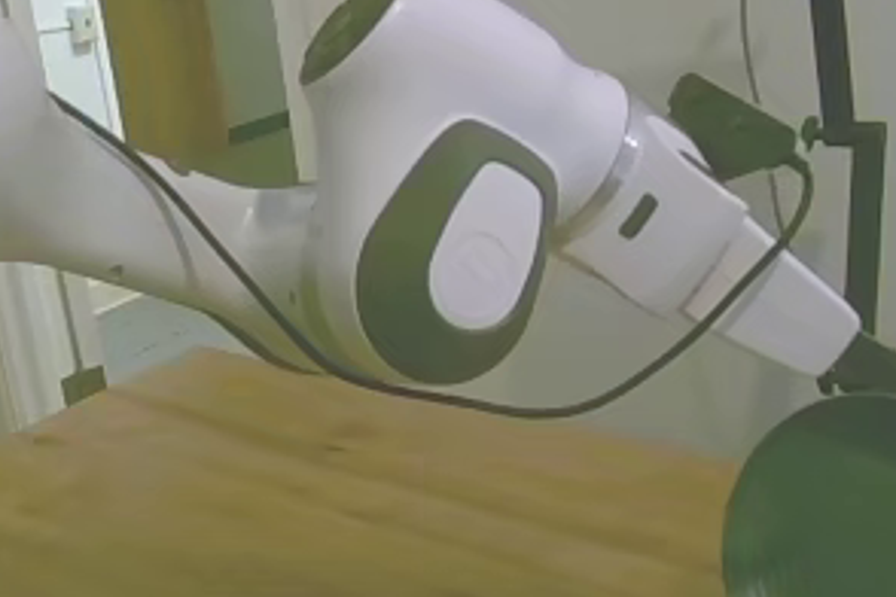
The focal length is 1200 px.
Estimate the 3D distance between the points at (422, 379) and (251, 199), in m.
0.143
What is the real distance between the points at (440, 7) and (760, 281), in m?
0.178
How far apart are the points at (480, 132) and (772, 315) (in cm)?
14.9
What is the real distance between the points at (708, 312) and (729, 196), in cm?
5.2
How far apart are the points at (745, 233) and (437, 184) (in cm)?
13.9
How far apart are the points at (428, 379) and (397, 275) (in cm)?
4.9
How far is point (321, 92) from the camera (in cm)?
50.2
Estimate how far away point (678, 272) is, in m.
0.506
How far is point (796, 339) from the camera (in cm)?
51.7
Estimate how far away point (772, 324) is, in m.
0.513
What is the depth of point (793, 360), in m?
0.520
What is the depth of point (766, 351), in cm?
51.6
